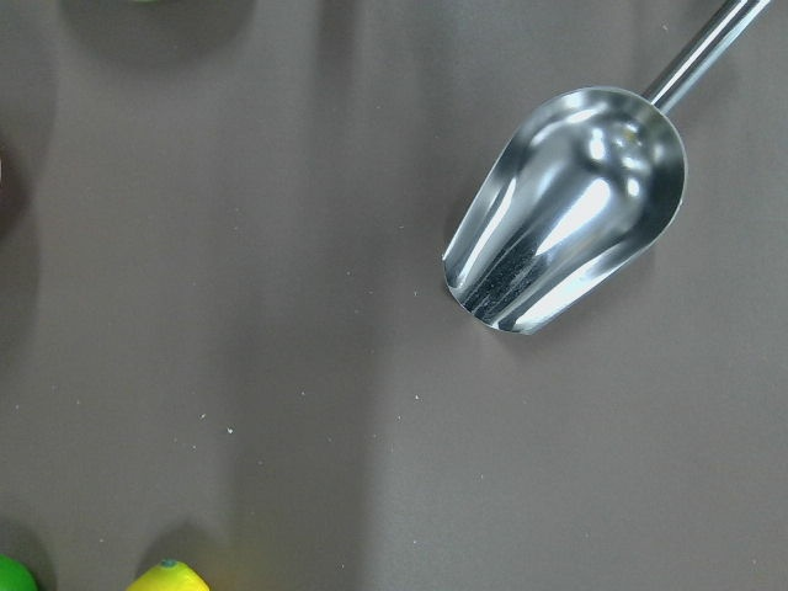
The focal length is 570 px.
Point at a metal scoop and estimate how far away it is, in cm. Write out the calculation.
Location: (584, 187)
Opposite edges: (543, 105), (681, 197)
Size in the image = sqrt((681 - 543)^2 + (197 - 105)^2) = 166 px
Actual size ≈ 8.8 cm
Depth = focal length * actual size / size in the image = 570 * 8.8 / 166 = 30.2 cm
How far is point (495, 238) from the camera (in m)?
0.324
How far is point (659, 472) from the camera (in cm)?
33.4
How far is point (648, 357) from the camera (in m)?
0.337
